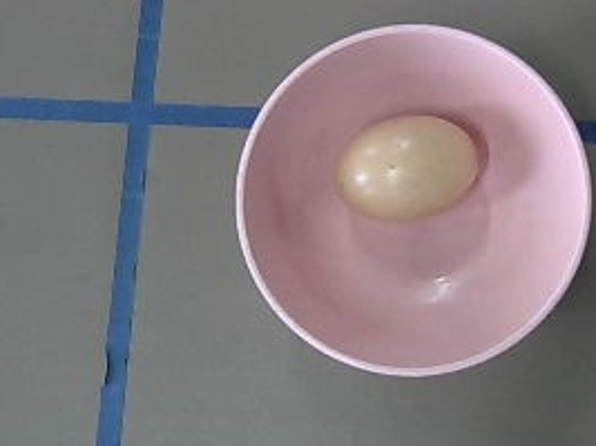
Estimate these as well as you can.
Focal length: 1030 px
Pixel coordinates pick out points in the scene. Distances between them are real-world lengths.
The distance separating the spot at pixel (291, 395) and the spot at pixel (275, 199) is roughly 8 cm.
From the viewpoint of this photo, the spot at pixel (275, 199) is 43 cm away.
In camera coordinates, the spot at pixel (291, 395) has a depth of 44 cm.
